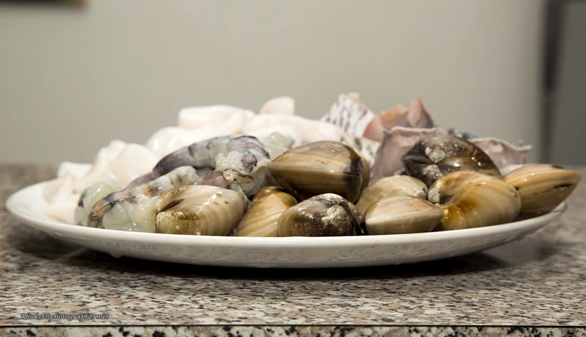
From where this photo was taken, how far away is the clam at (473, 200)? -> 465 mm
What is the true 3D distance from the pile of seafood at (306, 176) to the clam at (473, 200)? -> 84 mm
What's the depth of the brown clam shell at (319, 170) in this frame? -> 464 mm
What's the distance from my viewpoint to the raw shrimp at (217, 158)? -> 489 mm
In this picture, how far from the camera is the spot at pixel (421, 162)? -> 510 mm
